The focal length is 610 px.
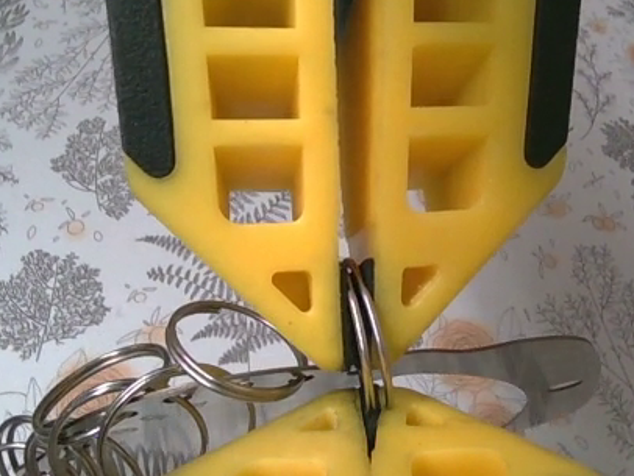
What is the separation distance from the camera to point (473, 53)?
0.075 meters

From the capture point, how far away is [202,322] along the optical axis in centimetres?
33.3

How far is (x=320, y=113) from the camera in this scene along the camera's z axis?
0.073 m

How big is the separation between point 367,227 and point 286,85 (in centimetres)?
2.1

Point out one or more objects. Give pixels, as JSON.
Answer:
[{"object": "thin grey wire keyring", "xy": [359, 330]}]

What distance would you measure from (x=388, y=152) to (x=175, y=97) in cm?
2.6

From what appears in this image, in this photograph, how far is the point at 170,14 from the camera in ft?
0.227

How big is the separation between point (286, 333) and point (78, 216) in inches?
11.98

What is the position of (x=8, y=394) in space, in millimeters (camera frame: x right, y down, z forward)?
(-146, 74, 305)

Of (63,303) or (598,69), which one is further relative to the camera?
(598,69)

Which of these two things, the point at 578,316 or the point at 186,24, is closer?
the point at 186,24

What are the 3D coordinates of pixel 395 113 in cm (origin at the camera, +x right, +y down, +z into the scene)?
(1.0, -1.6, 7.4)

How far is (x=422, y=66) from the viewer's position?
3.03 inches

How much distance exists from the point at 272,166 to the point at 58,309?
28.1 cm

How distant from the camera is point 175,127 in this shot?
7.3 cm

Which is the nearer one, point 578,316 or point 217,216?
point 217,216

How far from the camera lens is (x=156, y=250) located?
0.350m

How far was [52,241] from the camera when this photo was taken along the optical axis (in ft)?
1.134
